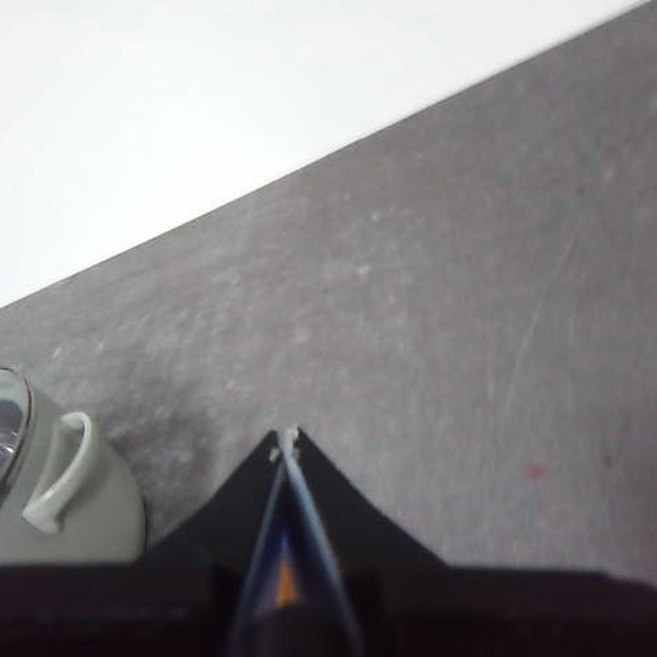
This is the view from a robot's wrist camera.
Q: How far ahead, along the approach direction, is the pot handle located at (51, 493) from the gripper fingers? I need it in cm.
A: 16.9 centimeters
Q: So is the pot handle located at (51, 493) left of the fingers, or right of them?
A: left
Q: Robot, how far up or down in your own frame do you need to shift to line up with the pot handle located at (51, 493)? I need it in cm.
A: 13.6 centimeters down
